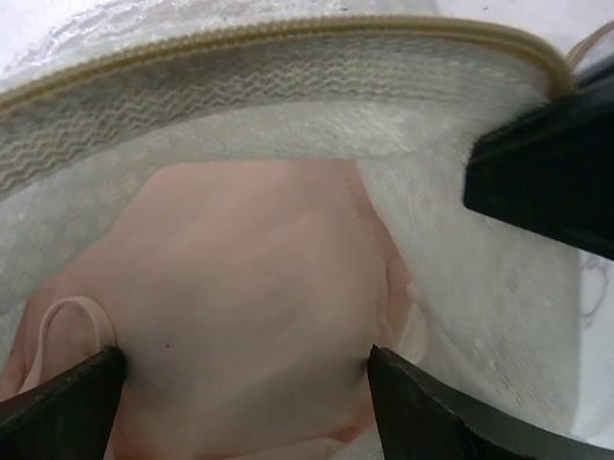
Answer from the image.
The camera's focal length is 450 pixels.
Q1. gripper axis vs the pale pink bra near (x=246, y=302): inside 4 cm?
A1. yep

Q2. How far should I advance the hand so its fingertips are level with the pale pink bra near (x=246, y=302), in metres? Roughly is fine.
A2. 0.01

